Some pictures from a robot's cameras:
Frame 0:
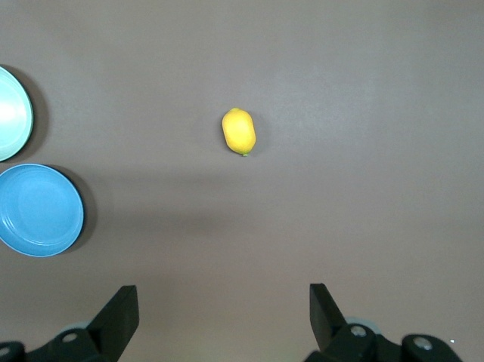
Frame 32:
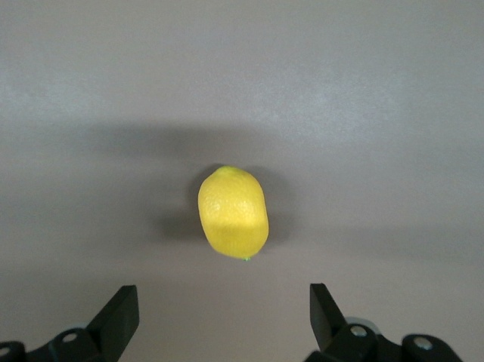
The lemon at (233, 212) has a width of 6 centimetres.
